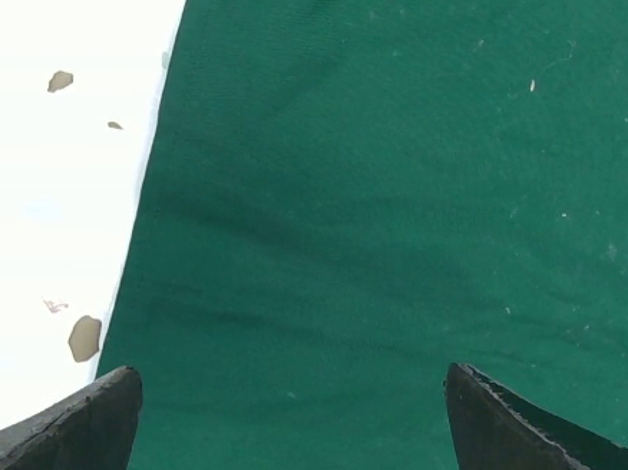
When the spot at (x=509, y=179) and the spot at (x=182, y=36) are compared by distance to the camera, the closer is the spot at (x=182, y=36).
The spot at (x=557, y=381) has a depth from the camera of 27.9 centimetres.
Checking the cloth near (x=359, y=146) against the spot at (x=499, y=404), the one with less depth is the spot at (x=499, y=404).
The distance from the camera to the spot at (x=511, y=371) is 27.1 centimetres.
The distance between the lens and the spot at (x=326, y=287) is 24.2 centimetres.
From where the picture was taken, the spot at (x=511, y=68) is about 24.2 centimetres away.
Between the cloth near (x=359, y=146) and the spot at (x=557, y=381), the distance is 16.0 centimetres.
